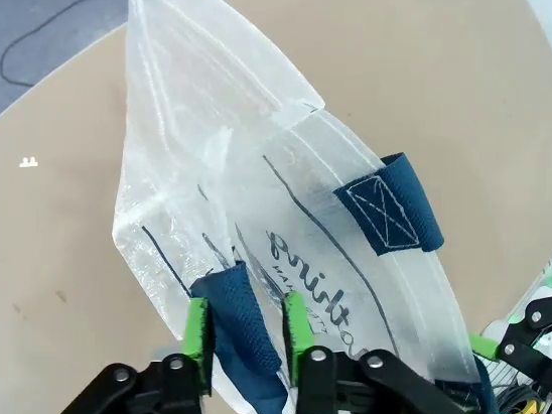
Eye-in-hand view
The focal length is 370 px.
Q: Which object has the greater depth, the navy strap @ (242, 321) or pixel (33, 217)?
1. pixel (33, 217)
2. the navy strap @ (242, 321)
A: 1. pixel (33, 217)
